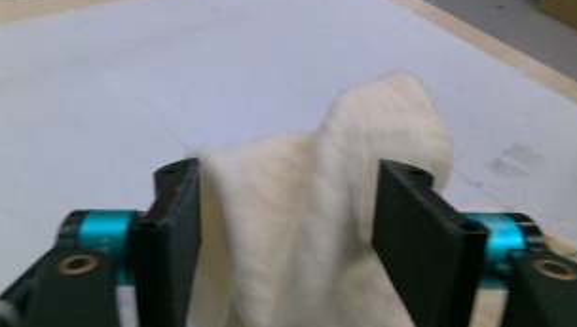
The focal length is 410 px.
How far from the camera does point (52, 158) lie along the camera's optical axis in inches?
7.80

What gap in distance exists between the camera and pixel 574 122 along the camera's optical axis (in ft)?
1.199

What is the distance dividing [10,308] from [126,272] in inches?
0.79

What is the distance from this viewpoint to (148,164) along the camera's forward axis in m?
0.212

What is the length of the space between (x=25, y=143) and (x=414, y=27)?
1.195 ft

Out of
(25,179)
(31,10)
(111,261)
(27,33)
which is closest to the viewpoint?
(111,261)

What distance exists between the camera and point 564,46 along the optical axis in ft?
7.616

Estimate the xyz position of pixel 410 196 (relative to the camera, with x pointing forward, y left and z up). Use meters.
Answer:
(0.091, -0.026, -0.007)

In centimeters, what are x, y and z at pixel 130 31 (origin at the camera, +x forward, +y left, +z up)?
(29.5, 11.7, 9.7)

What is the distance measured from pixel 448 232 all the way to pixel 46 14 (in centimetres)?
31.7

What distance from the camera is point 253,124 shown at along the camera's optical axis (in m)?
0.257

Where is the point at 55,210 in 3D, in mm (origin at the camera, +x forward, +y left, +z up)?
(179, 107, -21)

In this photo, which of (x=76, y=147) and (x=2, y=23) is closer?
(x=76, y=147)

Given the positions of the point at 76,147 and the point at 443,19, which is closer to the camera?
the point at 76,147

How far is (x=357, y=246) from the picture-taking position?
0.488 feet

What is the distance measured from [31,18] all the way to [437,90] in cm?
31.2

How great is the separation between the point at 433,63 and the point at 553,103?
0.108 meters

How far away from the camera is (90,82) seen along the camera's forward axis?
0.245 meters

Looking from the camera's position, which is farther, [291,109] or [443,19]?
[443,19]

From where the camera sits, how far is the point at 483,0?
2.525 m

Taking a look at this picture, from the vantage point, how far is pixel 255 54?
316 mm

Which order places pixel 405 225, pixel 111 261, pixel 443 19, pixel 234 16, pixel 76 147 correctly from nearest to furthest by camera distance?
pixel 111 261
pixel 405 225
pixel 76 147
pixel 234 16
pixel 443 19

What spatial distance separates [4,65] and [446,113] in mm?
305
